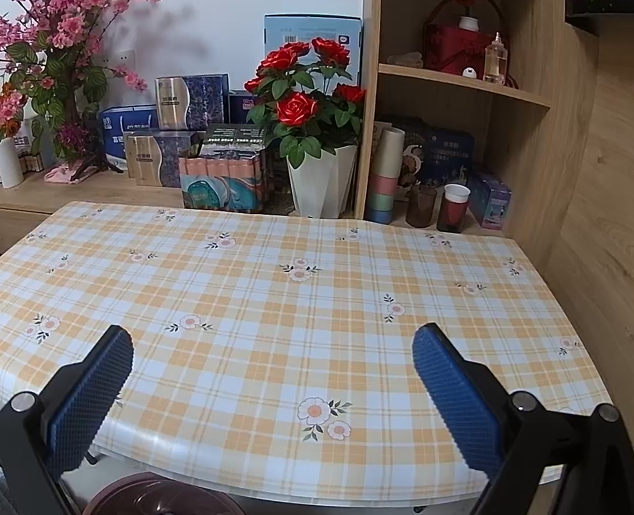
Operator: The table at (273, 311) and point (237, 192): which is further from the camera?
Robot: point (237, 192)
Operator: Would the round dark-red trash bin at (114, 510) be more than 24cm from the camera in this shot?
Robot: yes
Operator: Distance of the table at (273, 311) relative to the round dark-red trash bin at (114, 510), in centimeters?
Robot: ~43.0cm
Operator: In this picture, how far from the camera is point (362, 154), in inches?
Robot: ~28.2in
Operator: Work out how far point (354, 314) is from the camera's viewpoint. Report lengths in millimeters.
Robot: ~541mm
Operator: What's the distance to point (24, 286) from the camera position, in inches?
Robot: ~19.3in
